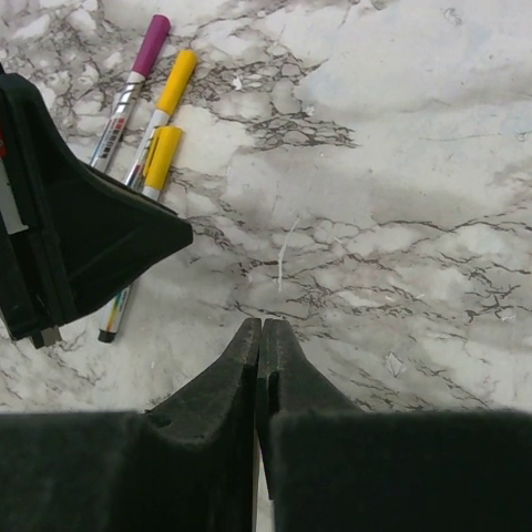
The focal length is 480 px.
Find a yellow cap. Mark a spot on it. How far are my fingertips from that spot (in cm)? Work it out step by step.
Where the fingertips would meet: at (266, 328), depth: about 14.9 cm
Yellow cap: at (185, 63), depth: about 30.3 cm
Ahead = object depth - fingertip depth = 30.3 - 14.9 = 15.4 cm
Right of the fingertips: about -5.8 cm
Down from the fingertips: about -14.9 cm
Straight-line distance = sqrt(ahead^2 + right^2 + down^2) = sqrt(15.4^2 + (-5.8)^2 + (-14.9)^2) = 22.2 cm
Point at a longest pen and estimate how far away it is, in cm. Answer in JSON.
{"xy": [159, 27], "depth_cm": 31.9}
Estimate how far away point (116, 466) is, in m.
0.032
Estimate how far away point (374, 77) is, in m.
0.261
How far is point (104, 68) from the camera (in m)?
0.346
